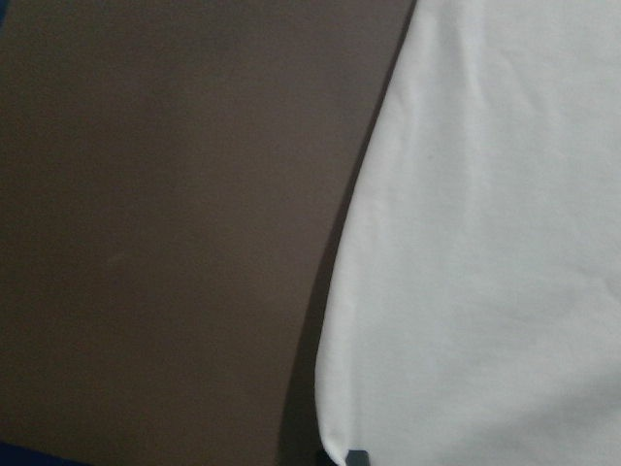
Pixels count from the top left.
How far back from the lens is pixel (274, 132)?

17.0 cm.

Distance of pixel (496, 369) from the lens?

17.8 cm.

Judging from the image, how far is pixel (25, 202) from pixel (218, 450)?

11.8 cm.

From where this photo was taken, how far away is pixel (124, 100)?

17.3 cm.

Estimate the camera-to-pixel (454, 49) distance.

18.4 cm.

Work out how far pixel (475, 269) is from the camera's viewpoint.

18.0 cm.

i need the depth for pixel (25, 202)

16.9 cm.

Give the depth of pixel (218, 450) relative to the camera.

16.8 cm.

